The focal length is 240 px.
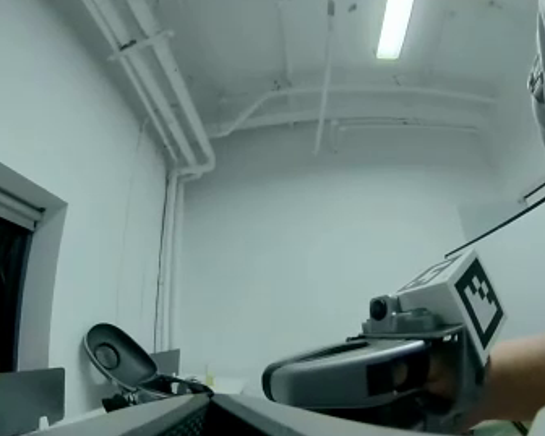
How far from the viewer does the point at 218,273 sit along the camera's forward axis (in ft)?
7.212

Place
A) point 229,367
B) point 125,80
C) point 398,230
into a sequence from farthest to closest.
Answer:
point 398,230
point 229,367
point 125,80

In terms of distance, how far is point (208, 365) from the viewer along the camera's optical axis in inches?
71.42

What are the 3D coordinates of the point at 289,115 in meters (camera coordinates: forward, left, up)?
(2.760, -0.211, 1.131)

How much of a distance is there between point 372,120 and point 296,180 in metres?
1.286

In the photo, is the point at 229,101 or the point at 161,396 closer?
the point at 161,396

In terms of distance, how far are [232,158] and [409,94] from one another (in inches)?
89.77

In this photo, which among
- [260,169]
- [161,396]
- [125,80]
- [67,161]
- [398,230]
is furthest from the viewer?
[260,169]

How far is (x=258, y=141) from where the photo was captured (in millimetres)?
2890

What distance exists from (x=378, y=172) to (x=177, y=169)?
6.893ft

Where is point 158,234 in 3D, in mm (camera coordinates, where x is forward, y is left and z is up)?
(1978, 989, -115)

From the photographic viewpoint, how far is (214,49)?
7.167 feet

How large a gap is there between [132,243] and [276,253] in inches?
50.68

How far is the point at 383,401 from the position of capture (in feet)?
0.444

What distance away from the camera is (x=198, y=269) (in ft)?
7.243

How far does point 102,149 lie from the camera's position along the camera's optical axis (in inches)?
50.93

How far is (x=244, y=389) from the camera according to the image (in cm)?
173.7

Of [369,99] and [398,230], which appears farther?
[369,99]

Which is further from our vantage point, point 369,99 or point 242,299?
point 369,99

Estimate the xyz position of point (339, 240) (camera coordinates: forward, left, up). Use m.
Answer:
(2.356, -0.640, -0.201)

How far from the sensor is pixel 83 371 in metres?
0.805

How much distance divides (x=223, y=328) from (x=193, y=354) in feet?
1.197

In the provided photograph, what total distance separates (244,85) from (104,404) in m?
3.005
